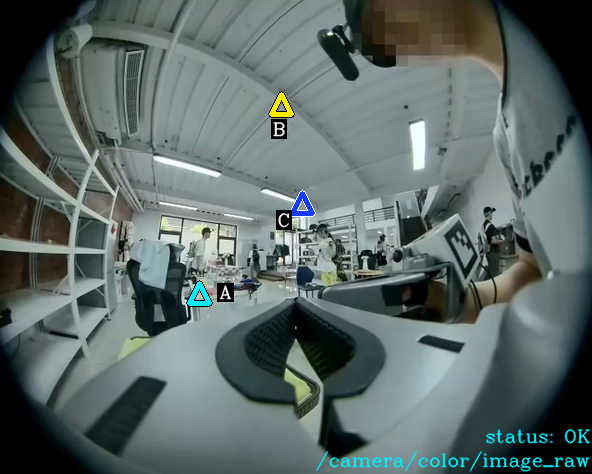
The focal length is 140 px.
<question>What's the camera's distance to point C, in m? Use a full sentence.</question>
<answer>The range from the camera to point C is 4.24 m.</answer>
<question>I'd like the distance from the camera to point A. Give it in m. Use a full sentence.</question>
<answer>The camera sees point A at a depth of 0.93 m.</answer>
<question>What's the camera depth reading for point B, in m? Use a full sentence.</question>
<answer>The camera depth at point B is 1.20 m.</answer>
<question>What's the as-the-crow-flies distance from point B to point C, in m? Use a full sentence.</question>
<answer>The estimated distance from point C to point B is 3.11 m.</answer>
